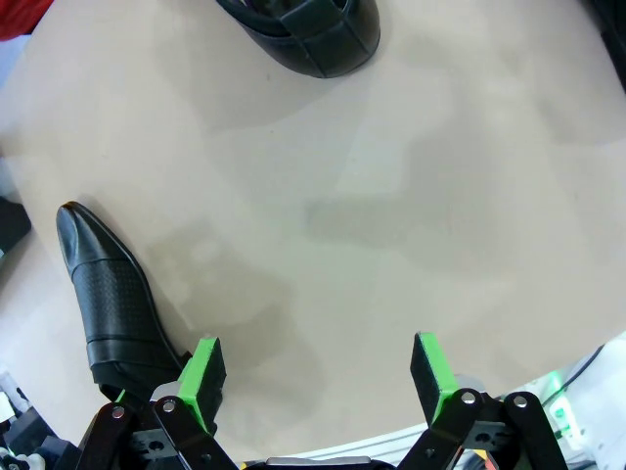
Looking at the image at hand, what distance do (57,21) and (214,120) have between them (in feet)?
0.825

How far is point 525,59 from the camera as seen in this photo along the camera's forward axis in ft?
0.629

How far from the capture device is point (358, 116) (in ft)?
0.770

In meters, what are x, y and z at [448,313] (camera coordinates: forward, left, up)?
(0.267, -0.109, -0.058)

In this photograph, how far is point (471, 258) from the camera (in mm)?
248

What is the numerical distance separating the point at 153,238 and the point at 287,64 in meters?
0.209

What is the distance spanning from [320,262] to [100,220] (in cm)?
23.2

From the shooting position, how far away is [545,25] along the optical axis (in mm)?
178

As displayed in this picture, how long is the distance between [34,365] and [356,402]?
58.3cm

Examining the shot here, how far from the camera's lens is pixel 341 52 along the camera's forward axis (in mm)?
166

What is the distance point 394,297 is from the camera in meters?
0.273

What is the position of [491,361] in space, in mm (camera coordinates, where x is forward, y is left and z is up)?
(271, -156, -105)

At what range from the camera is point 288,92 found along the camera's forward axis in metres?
0.240

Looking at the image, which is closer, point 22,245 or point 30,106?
point 30,106

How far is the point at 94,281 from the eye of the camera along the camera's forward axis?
0.283m

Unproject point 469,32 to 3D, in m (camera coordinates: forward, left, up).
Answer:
(0.196, -0.107, 0.143)

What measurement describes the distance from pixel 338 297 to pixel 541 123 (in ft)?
0.675

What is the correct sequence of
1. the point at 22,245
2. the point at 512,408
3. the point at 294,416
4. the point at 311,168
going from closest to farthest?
the point at 512,408
the point at 311,168
the point at 294,416
the point at 22,245

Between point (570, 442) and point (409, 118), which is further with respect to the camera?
point (570, 442)

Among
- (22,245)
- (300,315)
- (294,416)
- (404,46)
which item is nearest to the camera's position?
(404,46)

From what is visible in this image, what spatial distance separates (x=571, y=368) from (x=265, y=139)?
1.577ft

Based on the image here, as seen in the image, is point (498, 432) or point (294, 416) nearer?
point (498, 432)

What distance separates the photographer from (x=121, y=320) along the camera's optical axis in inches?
11.05
